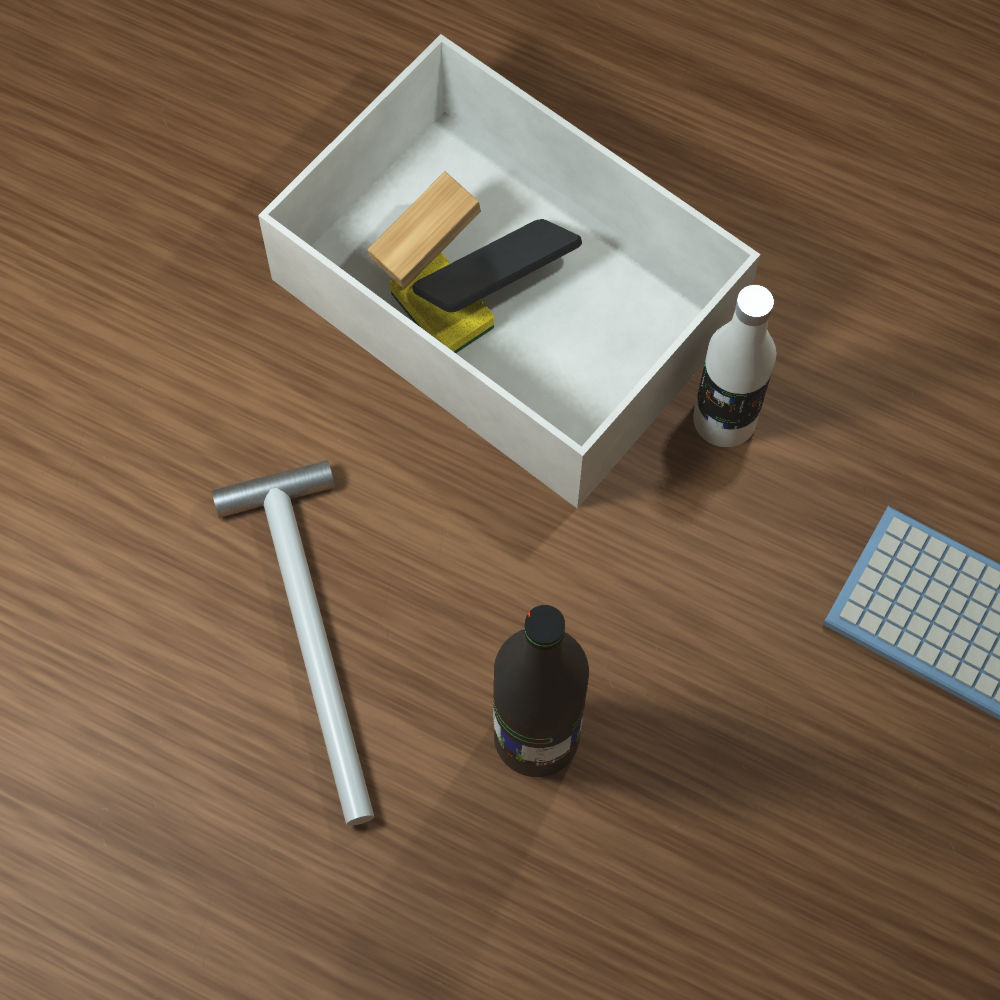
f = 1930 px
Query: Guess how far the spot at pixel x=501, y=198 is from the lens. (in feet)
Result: 6.3
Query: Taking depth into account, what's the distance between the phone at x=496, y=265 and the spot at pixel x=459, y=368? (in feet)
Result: 0.5
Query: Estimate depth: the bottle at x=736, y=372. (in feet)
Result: 5.5
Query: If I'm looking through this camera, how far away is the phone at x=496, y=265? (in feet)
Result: 6.0
